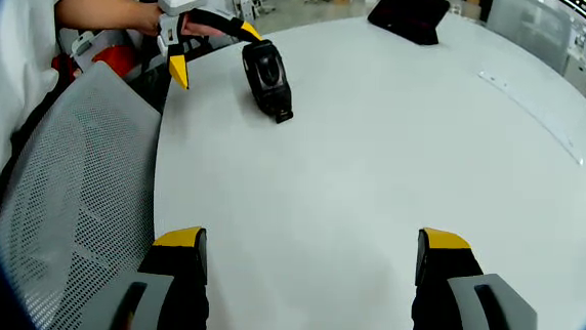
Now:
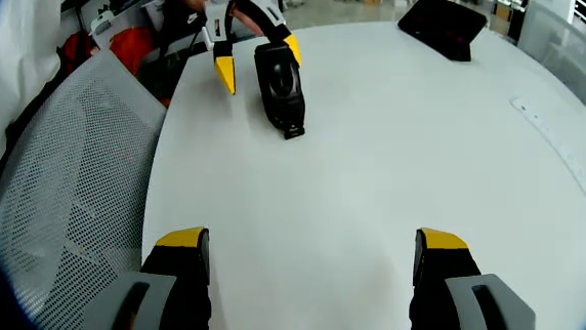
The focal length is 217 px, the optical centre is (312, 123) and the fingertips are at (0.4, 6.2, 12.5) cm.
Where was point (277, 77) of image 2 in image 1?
[265, 68]
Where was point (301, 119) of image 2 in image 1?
[289, 103]
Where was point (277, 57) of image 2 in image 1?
[263, 53]
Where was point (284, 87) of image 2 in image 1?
[271, 78]
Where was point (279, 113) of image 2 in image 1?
[269, 100]
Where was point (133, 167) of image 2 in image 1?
[136, 170]
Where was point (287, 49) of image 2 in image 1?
[271, 45]
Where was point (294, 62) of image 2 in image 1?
[278, 55]
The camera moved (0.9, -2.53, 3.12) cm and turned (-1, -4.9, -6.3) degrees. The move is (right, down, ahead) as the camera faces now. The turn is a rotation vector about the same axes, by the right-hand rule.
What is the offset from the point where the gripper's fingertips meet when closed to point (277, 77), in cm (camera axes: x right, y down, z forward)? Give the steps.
In image 1: (265, 68)
Lens distortion: too large to triangulate
Depth: about 22.9 cm
Right of the camera: about -3.8 cm
Down from the camera: about -5.0 cm
Offset = (right, down, depth) - fingertips = (-3.8, -5.0, 22.9) - (0.4, 6.2, 12.5) = (-4.2, -11.2, 10.4) cm
Between the fingers? no
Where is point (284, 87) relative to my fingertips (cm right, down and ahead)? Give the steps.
In image 1: (271, 78)
Lens distortion: small
Corrected for the turn = (271, 78) rotated by (1, 4.9, 6.3) degrees = (295, 71)
Shift in y = 71 - 87 = -16 px
Pixels from centre = 71 - 123 = -52 px
Depth = (focal length * move down - pixels from centre * move ahead) / shift = (217 * (-2.53) - (-52) * 3.12) / (-16) = (-549.01 - (-162.24)) / (-16) = -386.77 / (-16) = 24.2 cm
Right of the camera = (x - centre x) * depth / focal length = (284 - 312) * 24.2 / 217 = -3.1 cm
Down from the camera = (y - centre y) * depth / focal length = (87 - 123) * 24.2 / 217 = -4.0 cm
Offset = (right, down, depth) - fingertips = (-3.1, -4.0, 24.2) - (0.4, 6.2, 12.5) = (-3.5, -10.2, 11.7) cm
Between the fingers? no
